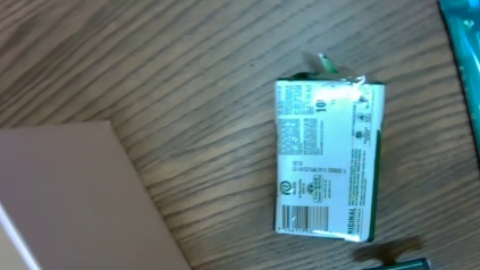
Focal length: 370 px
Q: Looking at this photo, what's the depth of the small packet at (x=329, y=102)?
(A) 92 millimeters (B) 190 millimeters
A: (B) 190 millimeters
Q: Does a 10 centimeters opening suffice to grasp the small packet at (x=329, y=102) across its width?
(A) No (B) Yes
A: (B) Yes
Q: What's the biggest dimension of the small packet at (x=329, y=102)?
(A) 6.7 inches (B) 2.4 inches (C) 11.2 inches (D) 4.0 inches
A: (D) 4.0 inches
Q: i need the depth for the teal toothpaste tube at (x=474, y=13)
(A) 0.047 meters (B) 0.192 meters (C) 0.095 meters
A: (B) 0.192 meters
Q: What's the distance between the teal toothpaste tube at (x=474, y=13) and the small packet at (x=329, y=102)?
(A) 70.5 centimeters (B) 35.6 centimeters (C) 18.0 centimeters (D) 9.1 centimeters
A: (D) 9.1 centimeters
